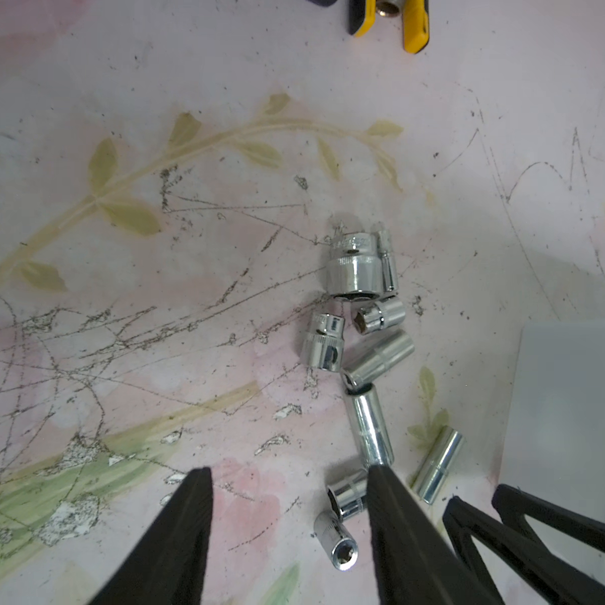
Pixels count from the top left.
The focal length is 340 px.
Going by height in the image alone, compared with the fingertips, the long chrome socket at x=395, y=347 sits higher.
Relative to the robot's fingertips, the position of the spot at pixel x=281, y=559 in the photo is lower.
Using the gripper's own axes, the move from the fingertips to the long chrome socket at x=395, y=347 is 2.6 in right, 1.4 in down and 4.4 in forward.
